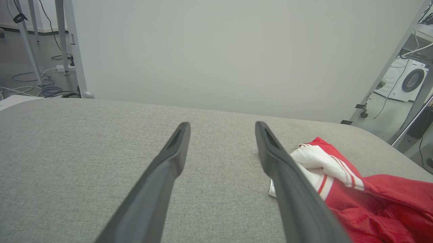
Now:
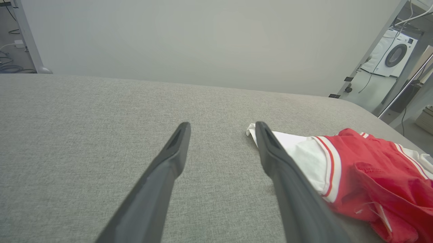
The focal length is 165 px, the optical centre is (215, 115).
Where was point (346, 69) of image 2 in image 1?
[357, 97]
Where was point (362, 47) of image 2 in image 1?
[371, 77]
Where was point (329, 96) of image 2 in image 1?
[341, 122]
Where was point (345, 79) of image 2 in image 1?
[356, 106]
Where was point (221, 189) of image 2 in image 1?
[242, 198]
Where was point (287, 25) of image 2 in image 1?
[297, 59]
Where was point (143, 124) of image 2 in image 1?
hidden
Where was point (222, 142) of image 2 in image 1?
[242, 161]
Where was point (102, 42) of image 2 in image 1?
[138, 73]
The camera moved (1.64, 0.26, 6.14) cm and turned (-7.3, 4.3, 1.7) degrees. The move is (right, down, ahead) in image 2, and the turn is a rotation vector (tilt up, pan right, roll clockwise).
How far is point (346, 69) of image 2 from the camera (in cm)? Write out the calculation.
In image 1: (357, 97)
Lens distortion: too large to triangulate
Depth: about 68.8 cm
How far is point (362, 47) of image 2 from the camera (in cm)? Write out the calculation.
In image 1: (371, 77)
Lens distortion: too large to triangulate
Depth: about 63.3 cm
